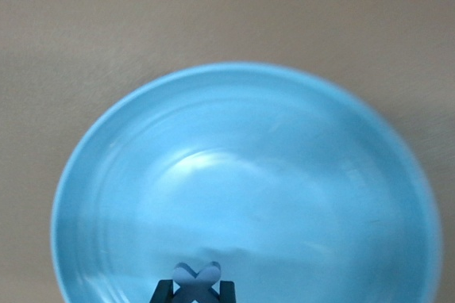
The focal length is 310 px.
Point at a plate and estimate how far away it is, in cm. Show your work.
Pixel: (291, 159)
Edge pixels: (61, 178), (441, 238)
Size in pixels = √((441 − 61)² + (238 − 178)²) = 385 px
Physical size ≈ 20.9 cm
Depth = focal length × physical size ÷ size in pixels = 310 × 20.9 ÷ 385 = 16.8 cm
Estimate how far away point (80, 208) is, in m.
0.174
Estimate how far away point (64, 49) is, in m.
0.172
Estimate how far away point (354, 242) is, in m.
0.171
